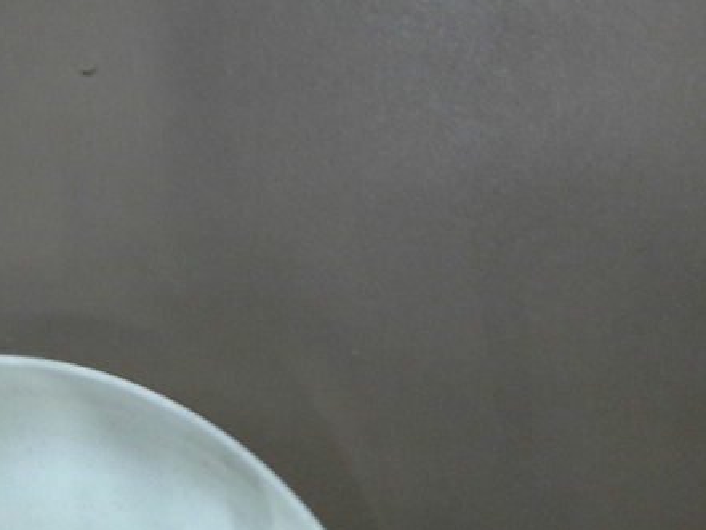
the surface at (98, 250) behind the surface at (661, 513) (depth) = 0.027 meters
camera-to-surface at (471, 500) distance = 0.174 meters
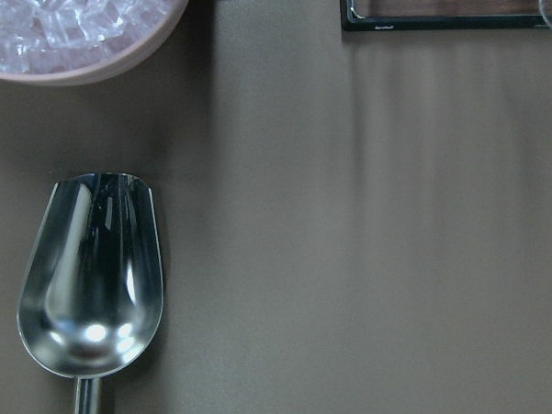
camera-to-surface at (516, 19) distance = 0.369 meters
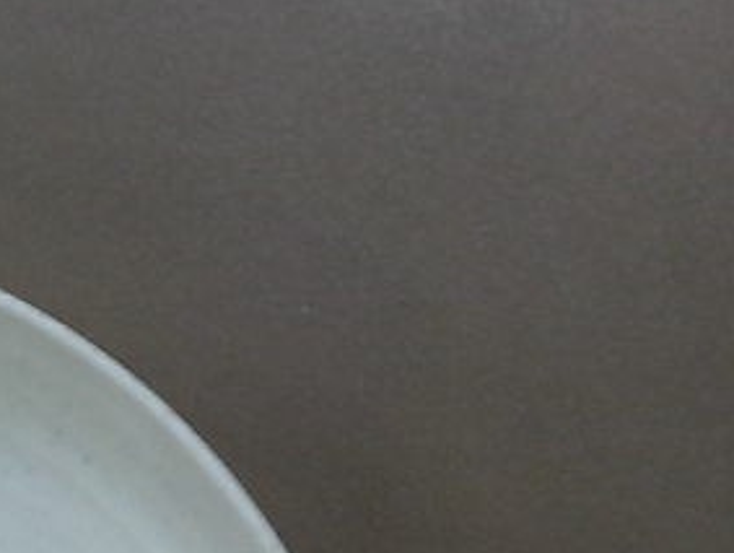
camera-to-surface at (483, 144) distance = 0.174 meters
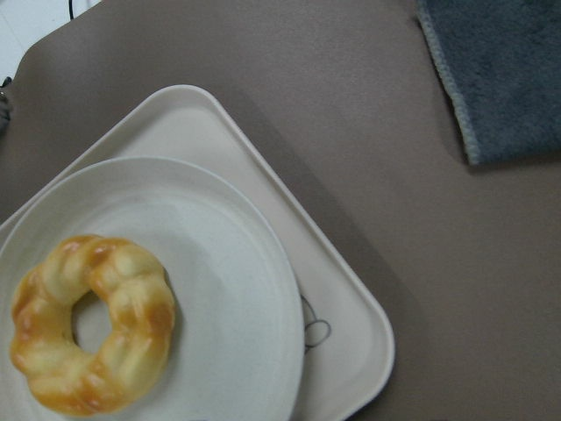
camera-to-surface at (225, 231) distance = 0.239 meters
